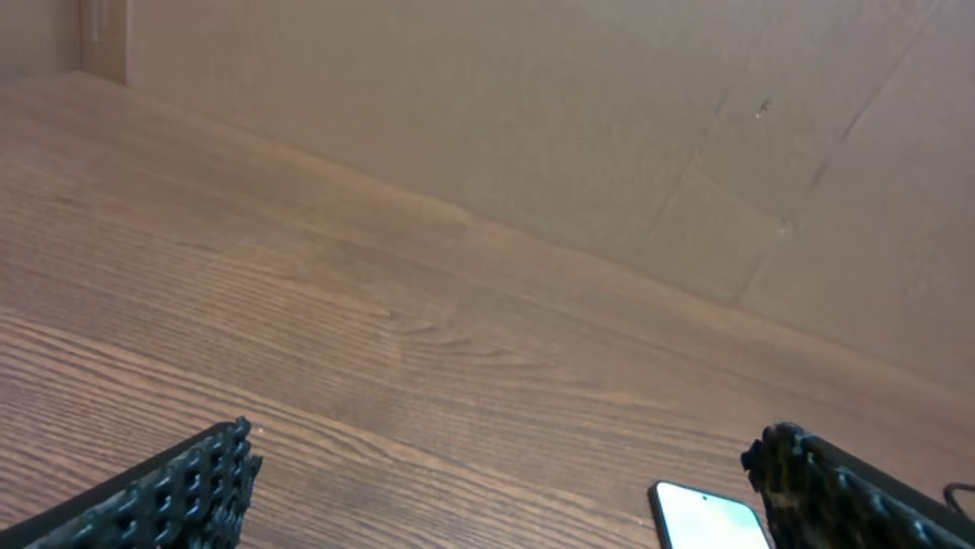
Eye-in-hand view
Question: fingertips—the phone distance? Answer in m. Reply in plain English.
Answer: My estimate: 0.043 m.

